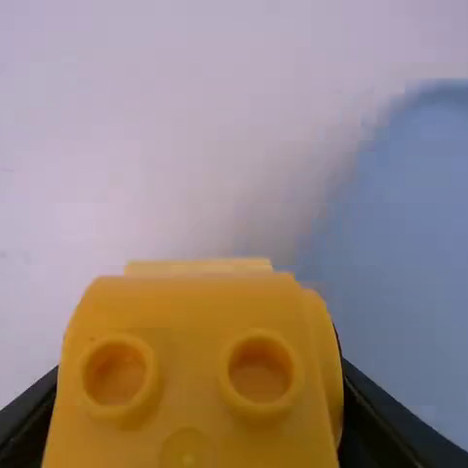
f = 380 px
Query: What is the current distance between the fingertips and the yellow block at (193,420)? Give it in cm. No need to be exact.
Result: about 4 cm
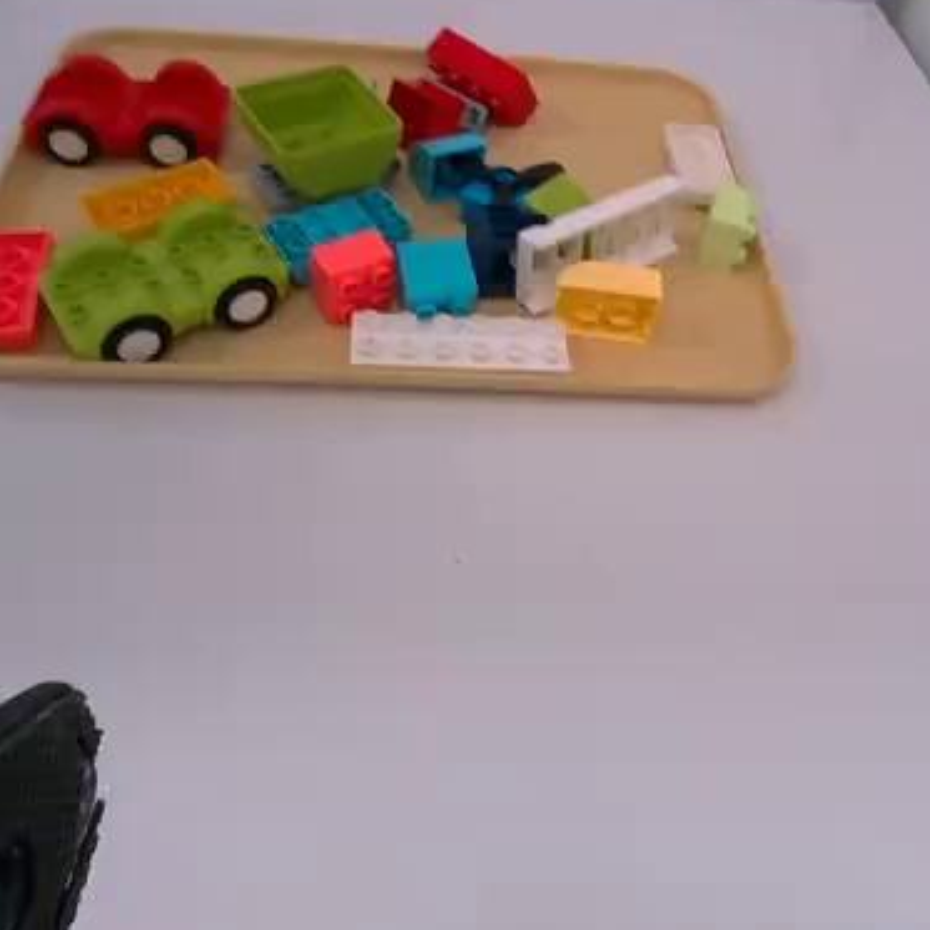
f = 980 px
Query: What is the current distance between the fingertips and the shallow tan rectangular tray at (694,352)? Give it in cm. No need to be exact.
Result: about 38 cm
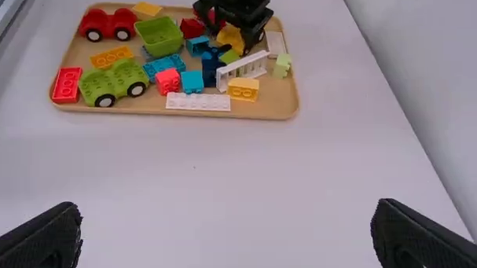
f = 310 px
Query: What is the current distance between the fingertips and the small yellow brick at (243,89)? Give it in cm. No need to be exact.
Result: about 39 cm
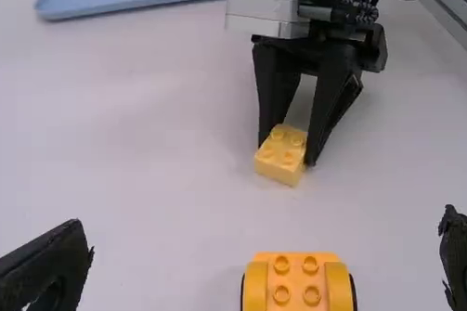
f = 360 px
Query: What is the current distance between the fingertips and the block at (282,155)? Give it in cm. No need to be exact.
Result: about 17 cm
